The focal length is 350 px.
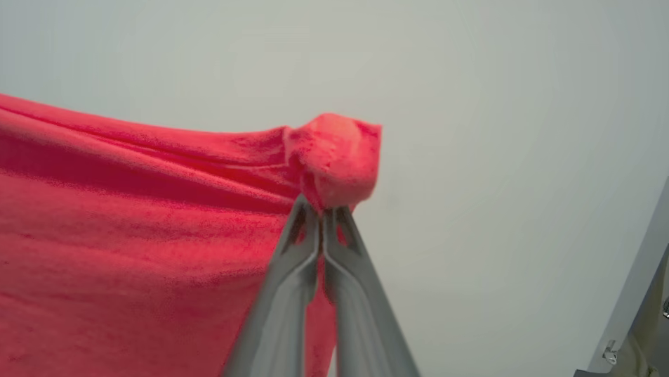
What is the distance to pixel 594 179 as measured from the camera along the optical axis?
41.9 cm

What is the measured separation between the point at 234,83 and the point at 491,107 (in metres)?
0.337

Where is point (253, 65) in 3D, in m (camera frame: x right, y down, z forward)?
(-0.111, -0.170, 0.459)

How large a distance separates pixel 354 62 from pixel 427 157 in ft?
0.504

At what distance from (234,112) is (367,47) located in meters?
0.212

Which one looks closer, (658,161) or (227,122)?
(658,161)

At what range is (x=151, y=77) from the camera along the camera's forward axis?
0.503 m

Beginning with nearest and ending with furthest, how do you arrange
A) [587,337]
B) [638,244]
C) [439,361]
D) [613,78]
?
[613,78] < [638,244] < [587,337] < [439,361]

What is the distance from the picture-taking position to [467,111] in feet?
1.379

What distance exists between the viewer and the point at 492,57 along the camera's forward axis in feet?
1.285

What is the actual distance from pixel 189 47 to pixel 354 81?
0.245m

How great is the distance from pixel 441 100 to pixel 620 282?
326 mm

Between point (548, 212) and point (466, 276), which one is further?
point (466, 276)

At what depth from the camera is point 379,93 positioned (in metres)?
0.436

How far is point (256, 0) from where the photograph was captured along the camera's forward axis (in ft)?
1.393

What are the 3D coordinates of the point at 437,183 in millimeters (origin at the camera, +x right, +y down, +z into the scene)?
(135, -6, 464)

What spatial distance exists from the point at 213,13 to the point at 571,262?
22.56 inches

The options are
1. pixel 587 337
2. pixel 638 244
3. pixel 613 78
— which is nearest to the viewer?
pixel 613 78

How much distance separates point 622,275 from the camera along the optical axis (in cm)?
45.6

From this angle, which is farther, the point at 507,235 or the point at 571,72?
the point at 507,235

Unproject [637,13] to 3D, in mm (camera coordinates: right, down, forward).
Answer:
(305, -175, 346)

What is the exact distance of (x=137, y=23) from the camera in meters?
0.475

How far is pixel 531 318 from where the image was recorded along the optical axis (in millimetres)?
509
